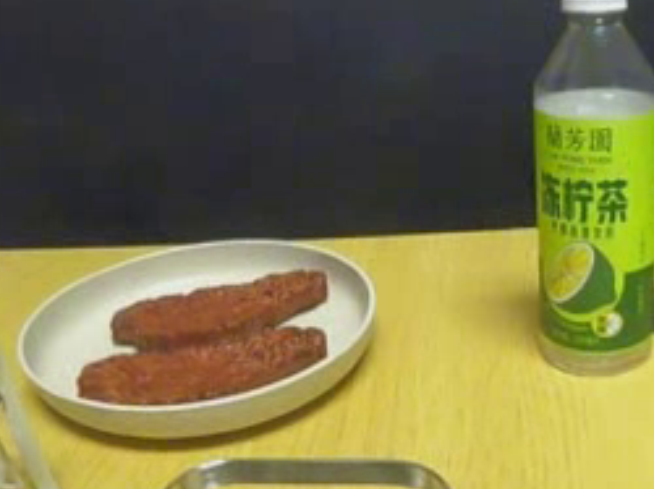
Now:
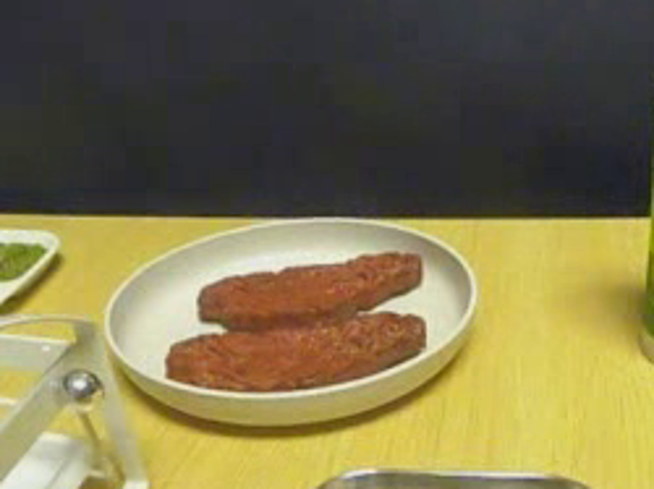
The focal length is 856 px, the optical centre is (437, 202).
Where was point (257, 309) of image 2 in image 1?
[166, 330]
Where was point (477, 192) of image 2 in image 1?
[387, 210]
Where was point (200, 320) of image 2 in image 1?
[112, 342]
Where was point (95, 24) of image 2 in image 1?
[8, 59]
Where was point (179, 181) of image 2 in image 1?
[96, 211]
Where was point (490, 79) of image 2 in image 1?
[392, 98]
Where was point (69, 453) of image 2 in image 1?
out of view
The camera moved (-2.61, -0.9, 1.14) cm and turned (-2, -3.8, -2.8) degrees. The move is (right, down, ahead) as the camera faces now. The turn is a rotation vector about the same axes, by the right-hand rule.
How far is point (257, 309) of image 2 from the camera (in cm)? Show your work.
Same point in image 1: (166, 330)
Lens distortion: too large to triangulate
Depth by eye ≈ 46.1 cm
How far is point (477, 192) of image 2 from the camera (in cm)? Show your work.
Same point in image 1: (387, 210)
Lens distortion: small
With the camera's turn undone = (387, 210) rotated by (2, 3.8, 2.8) degrees = (444, 179)
Disparity in x = 444 - 477 = -33 px
Pixels from centre = 444 - 437 = 7 px
Depth = (focal length · move right - pixels from centre · move ahead) / disparity = (856 · (-2.61) - 7 · 1.14) / (-33) = (-2234.16 - 7.98) / (-33) = -2242.14 / (-33) = 67.9 cm
